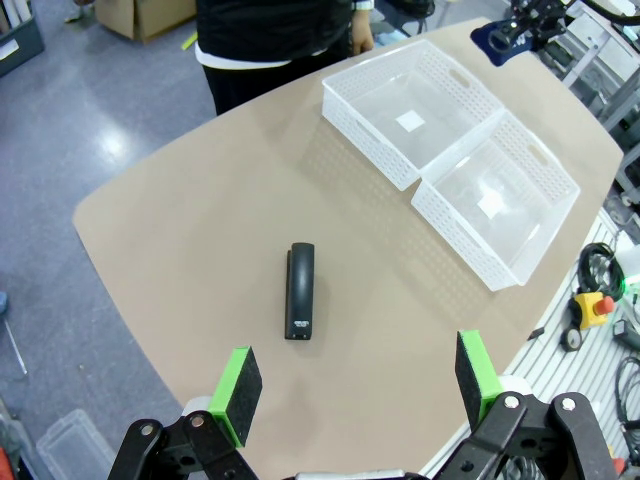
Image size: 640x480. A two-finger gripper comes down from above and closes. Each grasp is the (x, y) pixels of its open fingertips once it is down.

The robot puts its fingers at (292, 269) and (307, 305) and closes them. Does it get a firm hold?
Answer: No

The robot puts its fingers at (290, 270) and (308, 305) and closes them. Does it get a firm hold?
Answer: No

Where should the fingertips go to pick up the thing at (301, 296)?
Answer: [[279, 292], [318, 295]]

